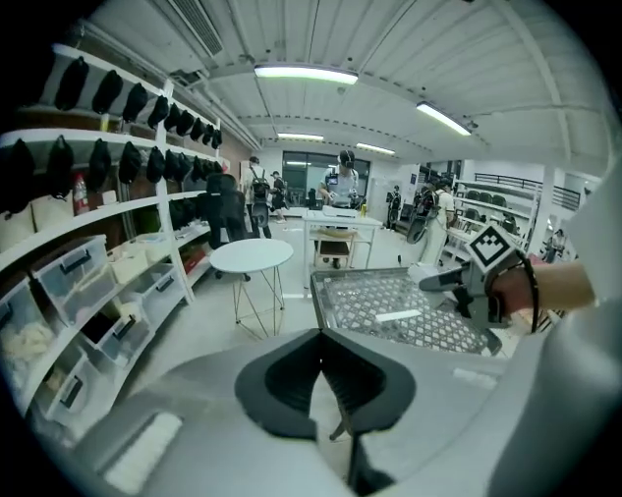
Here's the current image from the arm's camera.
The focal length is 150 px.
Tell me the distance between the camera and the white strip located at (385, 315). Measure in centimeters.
approx. 46 cm
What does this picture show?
A fisheye view of a bright workshop-like room, with black items hanging along shelves of clear bins on the left, white tables, several people in the background, and a hand with a gripper device over a patterned tray on the right.
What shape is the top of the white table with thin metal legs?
Round
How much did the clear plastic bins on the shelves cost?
The photo doesn't show what the bins cost.
